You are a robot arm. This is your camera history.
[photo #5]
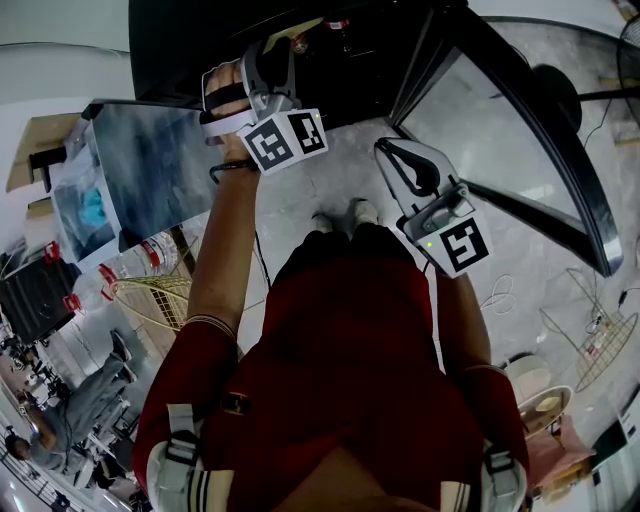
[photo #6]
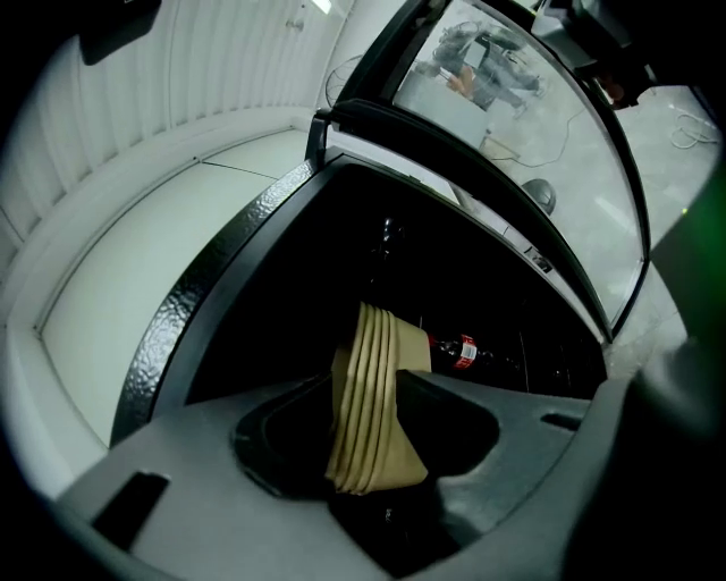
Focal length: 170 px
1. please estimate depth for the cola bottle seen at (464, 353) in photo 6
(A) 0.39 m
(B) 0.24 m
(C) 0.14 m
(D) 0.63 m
B
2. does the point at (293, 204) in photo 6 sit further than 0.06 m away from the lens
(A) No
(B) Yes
B
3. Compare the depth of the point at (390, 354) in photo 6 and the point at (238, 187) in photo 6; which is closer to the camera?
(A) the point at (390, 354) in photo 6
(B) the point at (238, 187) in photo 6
A
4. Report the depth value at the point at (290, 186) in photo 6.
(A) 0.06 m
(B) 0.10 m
B
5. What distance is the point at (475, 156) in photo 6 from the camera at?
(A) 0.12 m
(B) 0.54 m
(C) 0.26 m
A
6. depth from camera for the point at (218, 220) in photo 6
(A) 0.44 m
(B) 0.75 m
B
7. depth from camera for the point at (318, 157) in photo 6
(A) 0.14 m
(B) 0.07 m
A
